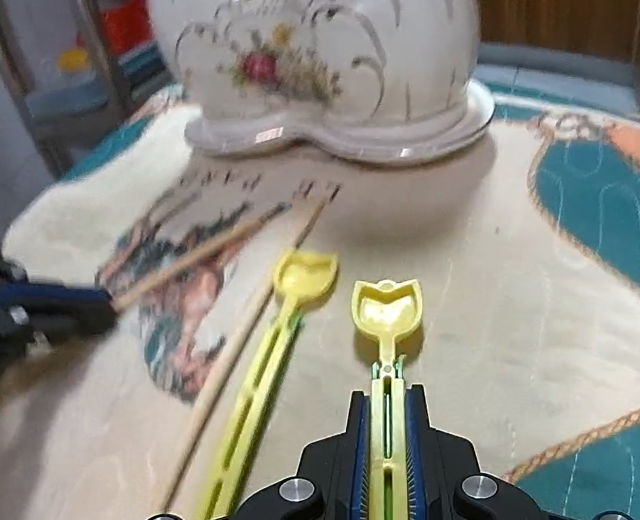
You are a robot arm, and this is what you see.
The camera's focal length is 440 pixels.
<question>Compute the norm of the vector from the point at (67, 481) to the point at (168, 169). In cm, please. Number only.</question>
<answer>20.3</answer>
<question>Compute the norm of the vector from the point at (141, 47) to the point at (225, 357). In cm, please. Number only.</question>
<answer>65.0</answer>
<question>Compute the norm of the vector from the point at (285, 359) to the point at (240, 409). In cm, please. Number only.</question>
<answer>2.6</answer>
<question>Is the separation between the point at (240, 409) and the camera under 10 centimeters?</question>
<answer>no</answer>
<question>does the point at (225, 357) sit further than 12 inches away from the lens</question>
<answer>no</answer>
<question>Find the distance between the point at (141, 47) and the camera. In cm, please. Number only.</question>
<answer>61.6</answer>
